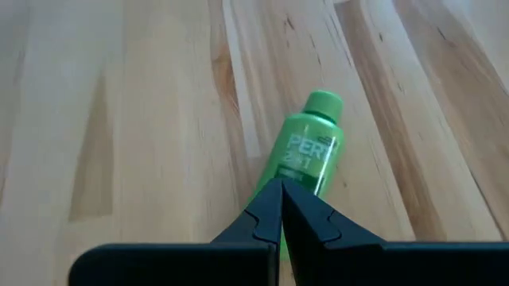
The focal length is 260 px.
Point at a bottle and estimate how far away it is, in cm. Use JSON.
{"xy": [308, 149], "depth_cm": 14.1}
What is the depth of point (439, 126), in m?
0.161
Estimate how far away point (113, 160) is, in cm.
17.5
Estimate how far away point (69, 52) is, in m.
0.209
